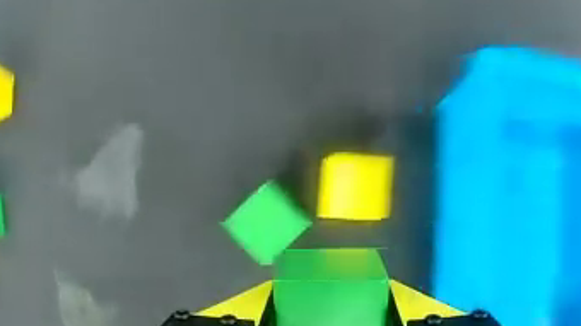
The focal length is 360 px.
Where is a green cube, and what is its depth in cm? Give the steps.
Position in the image: (267, 222)
Opposite edges: (241, 247), (291, 200)
Size in pixels = √((291 - 241)² + (247 - 200)²) = 69 px
Real size ≈ 3.4 cm
Depth = focal length · real size / size in pixels = 360 · 3.4 / 69 = 17.7 cm
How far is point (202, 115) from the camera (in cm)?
20.7
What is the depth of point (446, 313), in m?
0.100
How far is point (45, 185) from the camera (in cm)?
19.1
